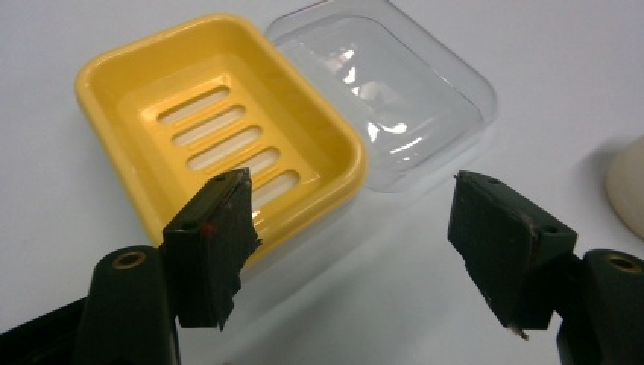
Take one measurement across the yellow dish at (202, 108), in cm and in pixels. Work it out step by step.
Actual span ~ 8.9 cm
Opposite edges: (126, 185), (310, 88)
Span in the image = sqrt((310 - 126)**2 + (185 - 88)**2) = 208 px
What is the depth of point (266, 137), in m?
0.173
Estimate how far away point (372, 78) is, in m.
0.214
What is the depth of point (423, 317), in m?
0.144
